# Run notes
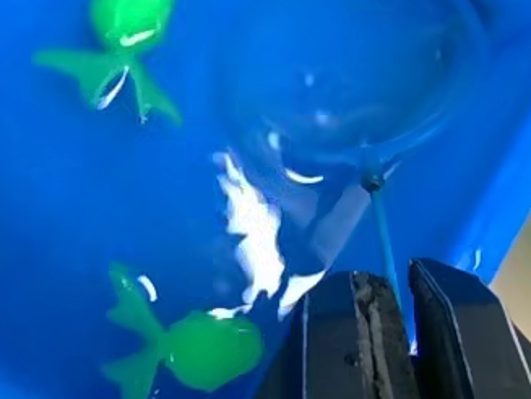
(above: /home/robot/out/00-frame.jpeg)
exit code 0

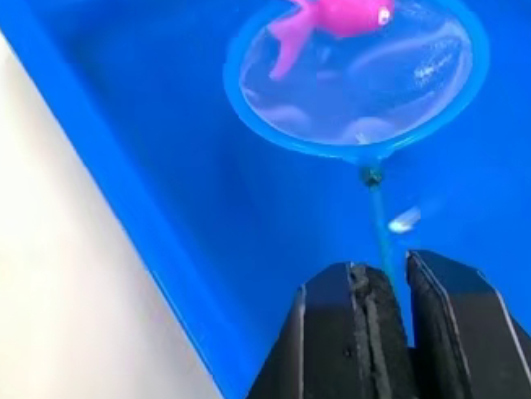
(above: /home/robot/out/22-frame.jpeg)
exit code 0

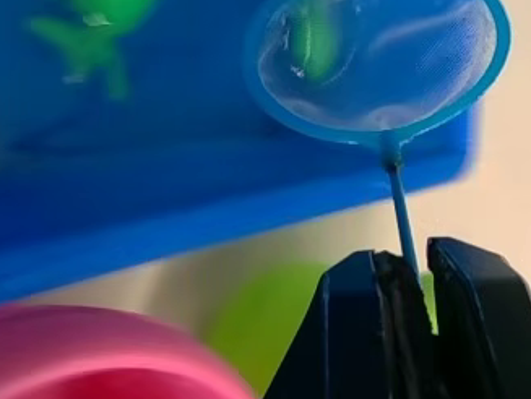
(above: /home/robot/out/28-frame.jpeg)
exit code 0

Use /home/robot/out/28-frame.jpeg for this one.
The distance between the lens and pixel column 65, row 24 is 7.2 inches.
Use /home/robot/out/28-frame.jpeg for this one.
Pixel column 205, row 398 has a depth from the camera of 5.8 inches.
